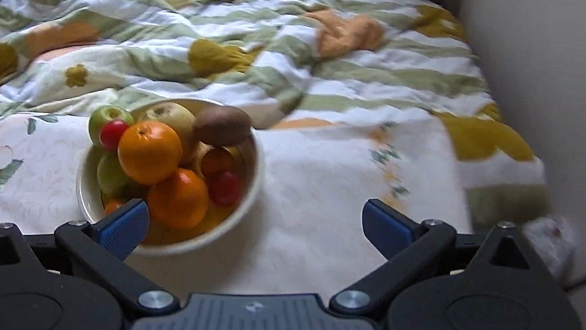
Query: Would cropping away the left half of this picture keep the top orange at (x=149, y=147) in view?
Result: no
Query: Would the horizontal pixel coordinate of the centre be smaller than that of the top orange at (x=149, y=147)?
Result: no
